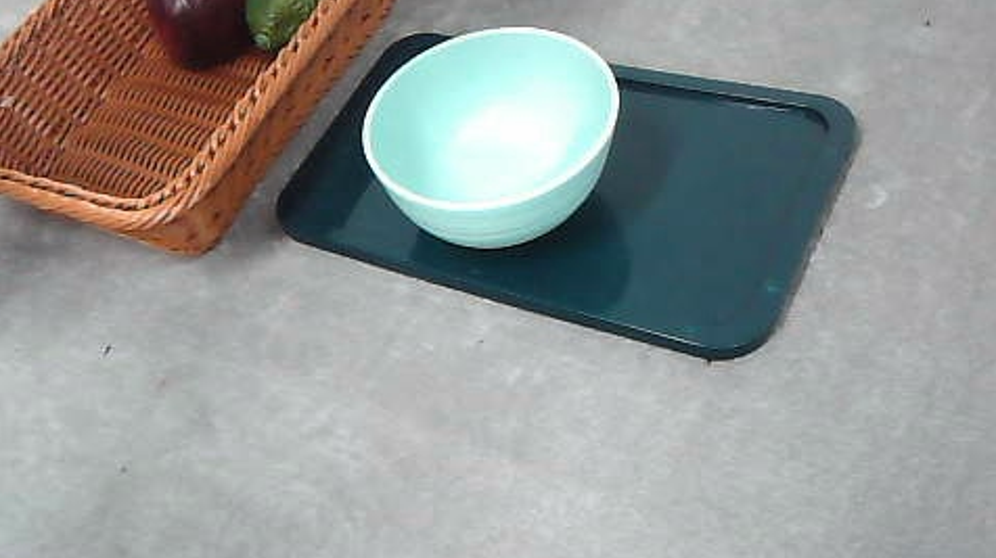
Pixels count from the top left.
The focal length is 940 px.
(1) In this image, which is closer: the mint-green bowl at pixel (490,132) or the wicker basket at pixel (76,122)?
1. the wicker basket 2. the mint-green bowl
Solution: 2
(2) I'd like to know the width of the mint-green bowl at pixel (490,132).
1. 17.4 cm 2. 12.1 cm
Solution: 2
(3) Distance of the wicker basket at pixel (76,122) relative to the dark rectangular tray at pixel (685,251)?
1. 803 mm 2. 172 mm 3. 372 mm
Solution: 3
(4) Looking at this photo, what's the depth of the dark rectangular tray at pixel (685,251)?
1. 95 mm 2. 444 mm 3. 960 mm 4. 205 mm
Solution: 2
